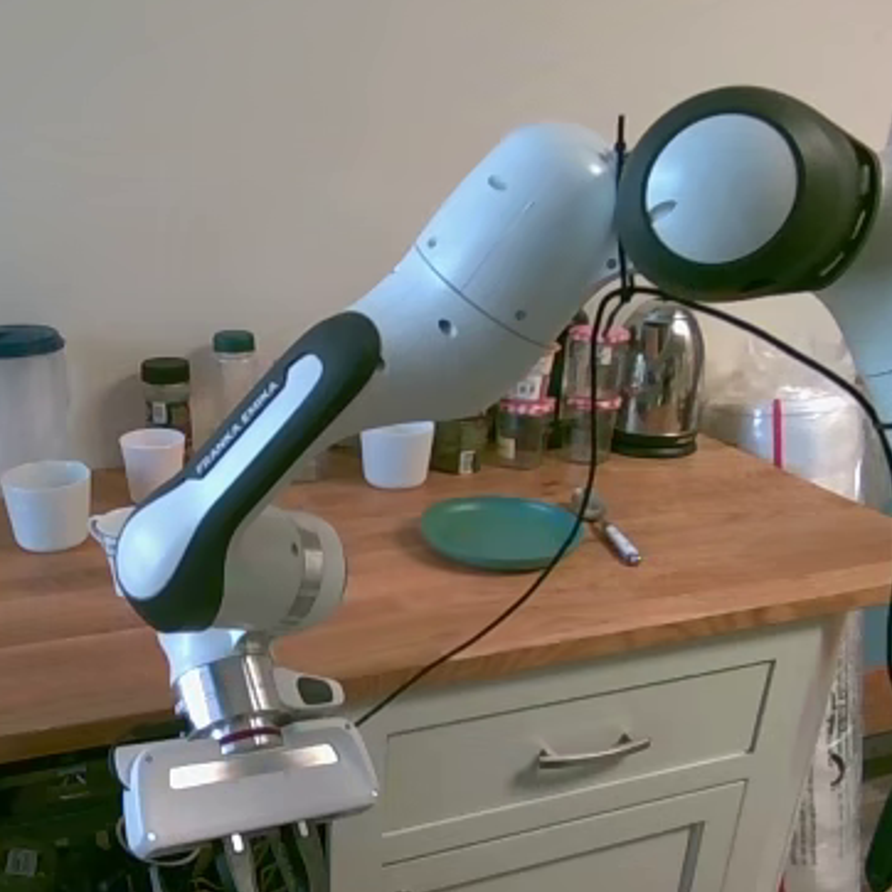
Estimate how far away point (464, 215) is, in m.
0.60
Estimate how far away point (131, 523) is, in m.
0.68
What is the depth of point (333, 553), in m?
0.74
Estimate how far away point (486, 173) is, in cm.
59.8
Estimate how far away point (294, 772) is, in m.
0.75
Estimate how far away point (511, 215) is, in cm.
57.8
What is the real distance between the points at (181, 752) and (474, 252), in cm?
40.1
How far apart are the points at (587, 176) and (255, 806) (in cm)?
47.6
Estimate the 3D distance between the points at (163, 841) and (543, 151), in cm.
50.7
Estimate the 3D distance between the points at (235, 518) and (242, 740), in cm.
18.8
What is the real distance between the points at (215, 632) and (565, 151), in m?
0.41
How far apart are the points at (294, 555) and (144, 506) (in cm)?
11.2
